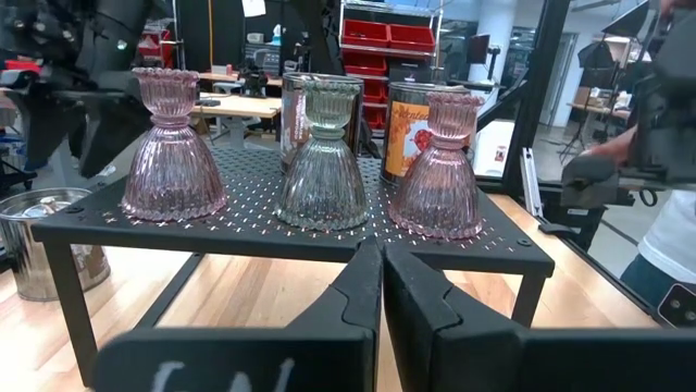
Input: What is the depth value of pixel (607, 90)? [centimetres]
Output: 323.4 centimetres.
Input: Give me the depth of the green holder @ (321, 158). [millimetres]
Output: 230 millimetres.
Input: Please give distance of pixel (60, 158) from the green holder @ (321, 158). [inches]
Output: 112.0 inches.
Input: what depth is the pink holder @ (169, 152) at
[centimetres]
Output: 22.0 centimetres.
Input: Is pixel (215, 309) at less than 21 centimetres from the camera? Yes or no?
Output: No.
